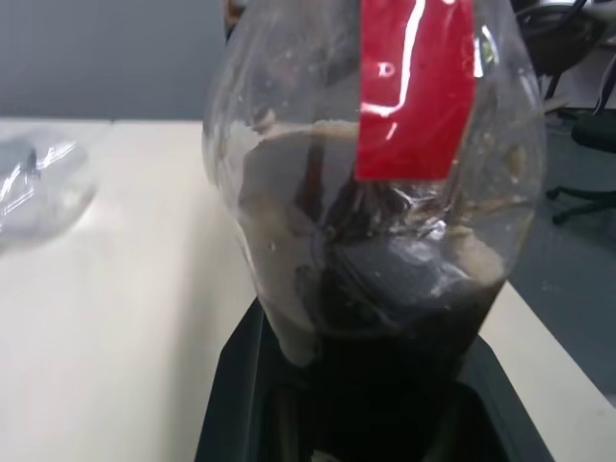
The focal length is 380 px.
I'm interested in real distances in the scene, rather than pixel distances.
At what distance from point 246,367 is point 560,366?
0.706 feet

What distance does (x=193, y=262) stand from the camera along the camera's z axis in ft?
0.850

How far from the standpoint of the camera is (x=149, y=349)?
0.657 ft

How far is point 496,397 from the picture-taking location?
0.202ft

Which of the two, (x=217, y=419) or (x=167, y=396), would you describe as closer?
(x=217, y=419)

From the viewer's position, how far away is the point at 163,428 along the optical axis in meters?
0.168

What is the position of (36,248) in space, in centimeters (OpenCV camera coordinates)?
(-19.0, 1.1, 26.2)

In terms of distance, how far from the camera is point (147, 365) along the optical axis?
0.631 feet

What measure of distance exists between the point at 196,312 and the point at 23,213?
5.42 inches

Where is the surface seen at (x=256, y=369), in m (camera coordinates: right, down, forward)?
(-0.008, 0.022, 0.062)

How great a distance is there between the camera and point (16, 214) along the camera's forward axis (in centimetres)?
24.3

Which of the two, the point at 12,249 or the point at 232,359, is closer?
the point at 232,359

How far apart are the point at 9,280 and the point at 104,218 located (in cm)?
7.9

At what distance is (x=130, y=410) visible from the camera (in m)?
0.175

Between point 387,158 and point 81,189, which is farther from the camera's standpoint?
point 81,189

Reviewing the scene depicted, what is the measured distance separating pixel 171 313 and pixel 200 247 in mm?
63

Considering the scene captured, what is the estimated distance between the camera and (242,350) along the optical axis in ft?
0.215

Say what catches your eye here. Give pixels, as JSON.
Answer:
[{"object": "red label", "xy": [417, 88]}]
